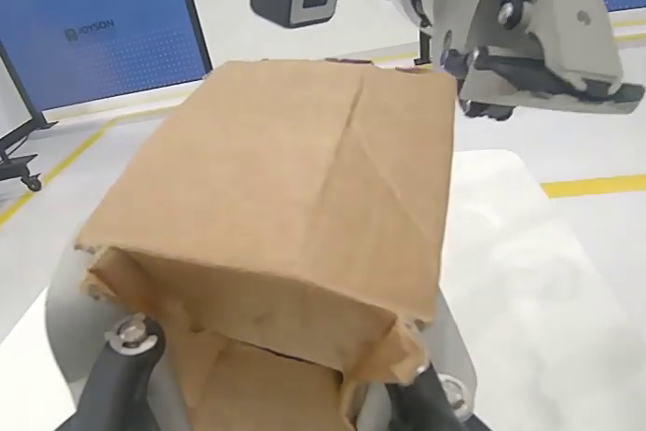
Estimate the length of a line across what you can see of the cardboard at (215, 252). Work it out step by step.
True size: about 6.9 cm
Opposite edges: (79, 237), (438, 277)
Apparent size = sqrt((438 - 79)^2 + (277 - 237)^2) = 361 px
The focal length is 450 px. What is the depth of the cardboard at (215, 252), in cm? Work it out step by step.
Distance = focal length * true size / apparent size = 450 * 6.9 / 361 = 8.6 cm
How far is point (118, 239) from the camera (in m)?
0.086
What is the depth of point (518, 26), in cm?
16.8
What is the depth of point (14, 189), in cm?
256.4
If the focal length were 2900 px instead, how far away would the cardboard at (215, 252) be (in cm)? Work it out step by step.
Distance = focal length * true size / apparent size = 2900 * 6.9 / 361 = 55.4 cm
